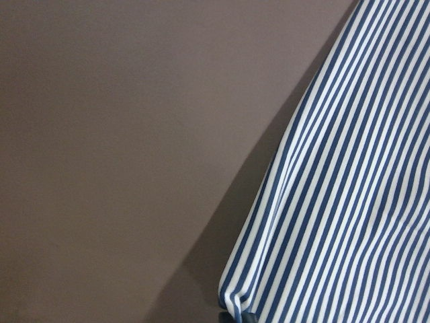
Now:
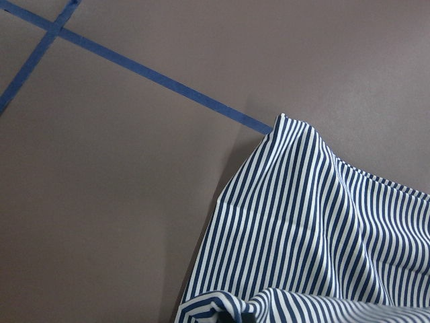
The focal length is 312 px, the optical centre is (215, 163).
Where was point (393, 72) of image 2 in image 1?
out of view
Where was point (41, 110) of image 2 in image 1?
out of view
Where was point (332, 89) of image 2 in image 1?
out of view
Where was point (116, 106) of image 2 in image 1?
out of view
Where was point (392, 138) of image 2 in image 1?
out of view
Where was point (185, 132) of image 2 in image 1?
out of view
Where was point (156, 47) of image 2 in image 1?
out of view
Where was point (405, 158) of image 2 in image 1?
out of view
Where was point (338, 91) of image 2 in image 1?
out of view
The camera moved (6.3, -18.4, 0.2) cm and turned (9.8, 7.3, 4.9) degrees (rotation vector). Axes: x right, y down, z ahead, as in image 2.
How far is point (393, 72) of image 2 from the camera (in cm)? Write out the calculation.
Same point in image 1: out of view, so can't triangulate
Depth by eye ≈ 31.6 cm
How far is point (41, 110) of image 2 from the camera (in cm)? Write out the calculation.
Same point in image 1: out of view, so can't triangulate
Depth by eye ≈ 25.5 cm
